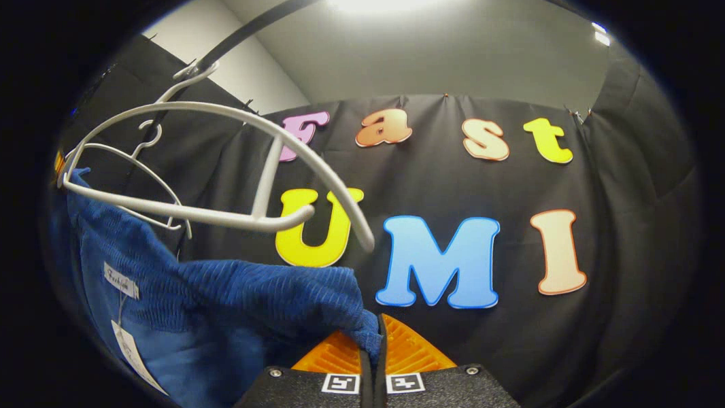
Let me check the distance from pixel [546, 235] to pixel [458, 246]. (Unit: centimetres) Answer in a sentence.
Measured point to point, pixel [546, 235] and pixel [458, 246] are 29.3 cm apart.
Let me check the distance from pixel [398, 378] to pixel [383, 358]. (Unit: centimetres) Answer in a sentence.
Measured point to point, pixel [398, 378] and pixel [383, 358] are 2.1 cm apart.
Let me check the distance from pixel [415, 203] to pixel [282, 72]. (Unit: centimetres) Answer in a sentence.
Measured point to point, pixel [415, 203] and pixel [282, 72] are 236.5 cm apart.
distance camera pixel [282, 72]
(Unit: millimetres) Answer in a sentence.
The distance from the camera to pixel [282, 72] is 1930 mm.
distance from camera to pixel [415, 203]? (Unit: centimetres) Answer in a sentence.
Pixel [415, 203] lies at roughly 67.4 cm from the camera.
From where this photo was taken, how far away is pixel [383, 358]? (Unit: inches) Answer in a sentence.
From where the picture was taken, pixel [383, 358] is about 3.1 in away.
